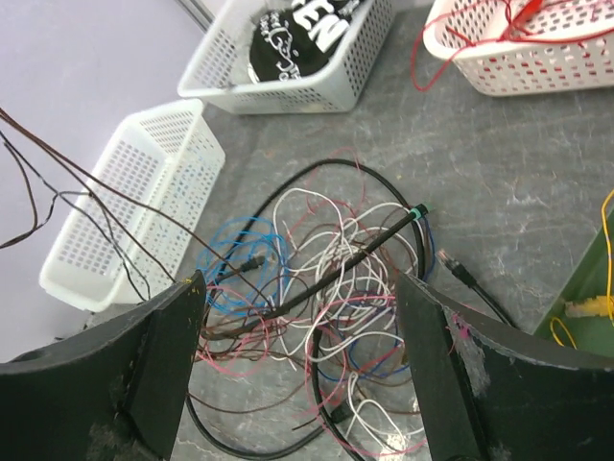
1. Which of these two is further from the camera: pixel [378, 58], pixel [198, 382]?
Pixel [378, 58].
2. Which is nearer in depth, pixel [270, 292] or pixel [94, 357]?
Pixel [94, 357].
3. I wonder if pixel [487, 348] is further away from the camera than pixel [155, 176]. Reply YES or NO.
NO.
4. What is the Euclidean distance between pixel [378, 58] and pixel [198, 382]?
0.517m.
